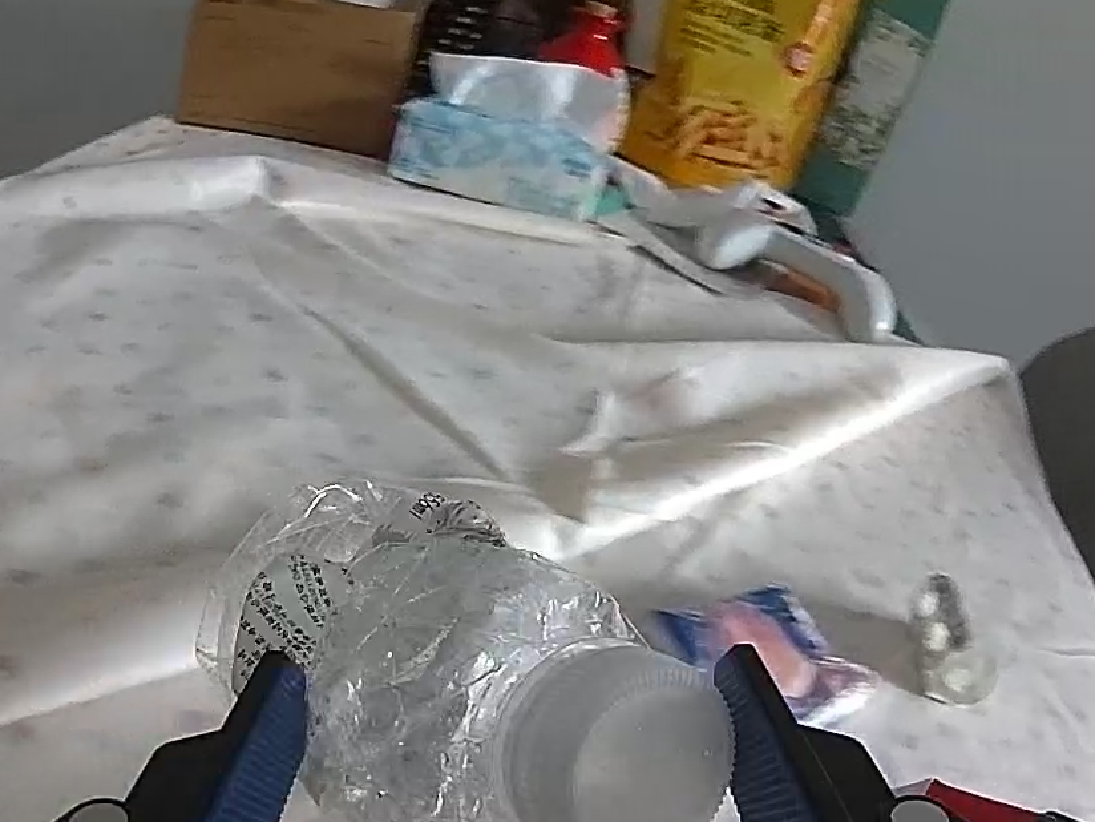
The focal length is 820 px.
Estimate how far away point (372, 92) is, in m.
0.54
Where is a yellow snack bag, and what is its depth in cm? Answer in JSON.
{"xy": [759, 20], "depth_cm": 68.1}
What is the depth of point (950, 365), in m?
0.51
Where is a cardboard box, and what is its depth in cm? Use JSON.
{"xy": [287, 63], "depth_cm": 51.9}
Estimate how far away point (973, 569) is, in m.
0.35
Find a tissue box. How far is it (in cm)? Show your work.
Pixel: (522, 165)
Opposite edges: (394, 134), (604, 183)
Span in pixels = sqrt((604 - 394)^2 + (183 - 134)^2) = 216 px
Actual span ≈ 14.4 cm
Depth = focal length * actual span / span in pixels = 820 * 14.4 / 216 = 54.7 cm
